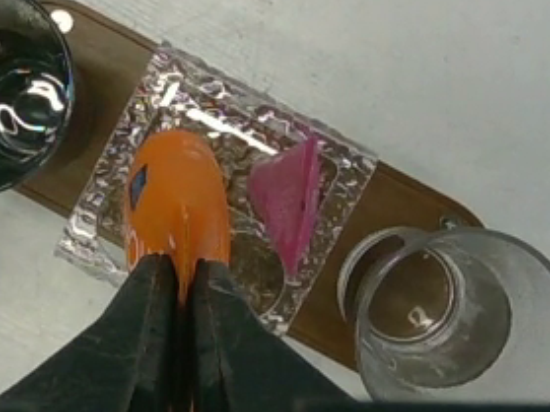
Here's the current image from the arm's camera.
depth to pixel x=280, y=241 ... 0.268 meters
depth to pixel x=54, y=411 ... 0.075 meters
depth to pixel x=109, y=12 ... 0.410 meters
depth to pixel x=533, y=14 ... 0.427 meters
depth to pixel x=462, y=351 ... 0.366 meters
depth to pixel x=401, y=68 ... 0.424 meters
